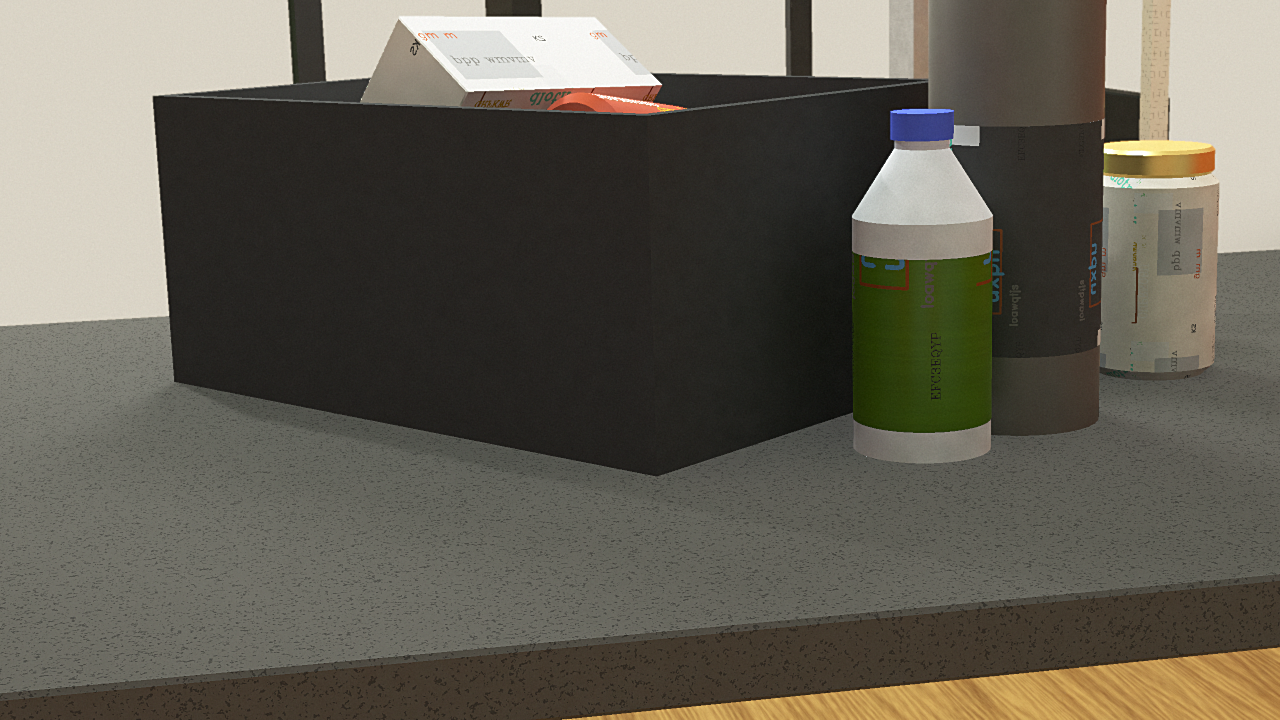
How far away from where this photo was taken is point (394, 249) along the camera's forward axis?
102.6 centimetres

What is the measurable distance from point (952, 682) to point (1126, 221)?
168.7 centimetres

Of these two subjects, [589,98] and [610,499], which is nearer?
[610,499]

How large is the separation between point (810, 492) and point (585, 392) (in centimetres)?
12.6

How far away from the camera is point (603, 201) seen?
924mm

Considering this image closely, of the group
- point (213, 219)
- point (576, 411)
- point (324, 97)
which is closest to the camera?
point (576, 411)

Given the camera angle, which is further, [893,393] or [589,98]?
[589,98]

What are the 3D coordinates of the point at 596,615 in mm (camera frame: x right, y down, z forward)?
(-16, 96, 736)

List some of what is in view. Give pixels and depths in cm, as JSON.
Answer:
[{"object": "jar", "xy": [1158, 259], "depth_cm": 108.6}]

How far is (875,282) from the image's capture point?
935mm

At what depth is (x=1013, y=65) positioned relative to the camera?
95.3 cm

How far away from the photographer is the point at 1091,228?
3.223 feet

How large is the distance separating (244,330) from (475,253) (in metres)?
0.201

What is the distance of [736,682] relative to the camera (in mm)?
724

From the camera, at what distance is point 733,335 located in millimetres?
963

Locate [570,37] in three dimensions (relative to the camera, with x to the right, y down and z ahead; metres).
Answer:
(-0.041, -0.188, 1.150)

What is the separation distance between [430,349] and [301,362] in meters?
0.108

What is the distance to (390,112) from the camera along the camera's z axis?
101.1 centimetres
